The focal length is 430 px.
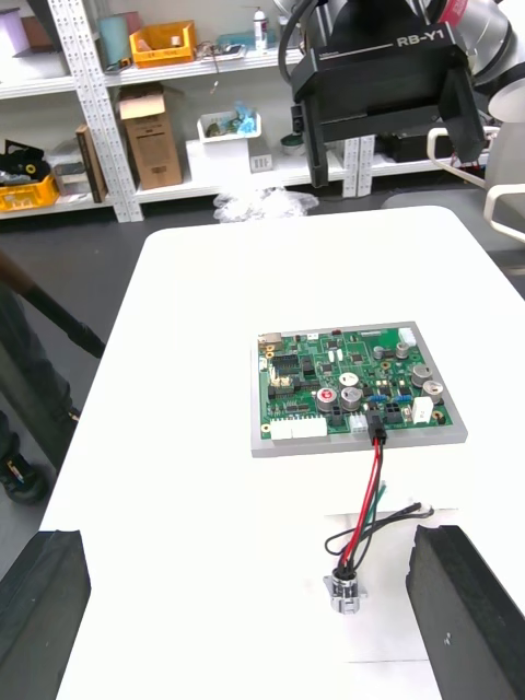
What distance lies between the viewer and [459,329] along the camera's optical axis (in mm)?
707

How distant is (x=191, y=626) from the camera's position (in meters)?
0.417

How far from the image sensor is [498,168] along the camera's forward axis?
1384 millimetres

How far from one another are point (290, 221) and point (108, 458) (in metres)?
0.727

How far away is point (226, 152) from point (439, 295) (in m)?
2.179

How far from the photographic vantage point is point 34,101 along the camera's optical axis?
2.653 meters

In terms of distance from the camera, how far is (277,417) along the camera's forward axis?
1.375 ft

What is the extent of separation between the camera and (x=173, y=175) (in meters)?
2.657

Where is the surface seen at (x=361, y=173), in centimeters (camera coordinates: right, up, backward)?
(66.0, 112.7, -274.7)

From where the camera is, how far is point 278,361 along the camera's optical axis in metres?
0.464

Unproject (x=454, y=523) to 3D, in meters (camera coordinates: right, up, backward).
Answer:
(0.216, -0.194, -0.470)

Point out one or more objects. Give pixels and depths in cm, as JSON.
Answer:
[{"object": "board", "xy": [351, 383], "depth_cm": 42.1}]

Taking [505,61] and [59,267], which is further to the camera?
[59,267]

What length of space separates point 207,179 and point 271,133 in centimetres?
55.7

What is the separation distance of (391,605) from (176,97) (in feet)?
9.597

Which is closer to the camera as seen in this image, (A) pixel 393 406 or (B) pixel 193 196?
(A) pixel 393 406

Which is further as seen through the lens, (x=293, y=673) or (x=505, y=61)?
(x=505, y=61)

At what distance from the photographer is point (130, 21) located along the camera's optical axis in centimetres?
230.8
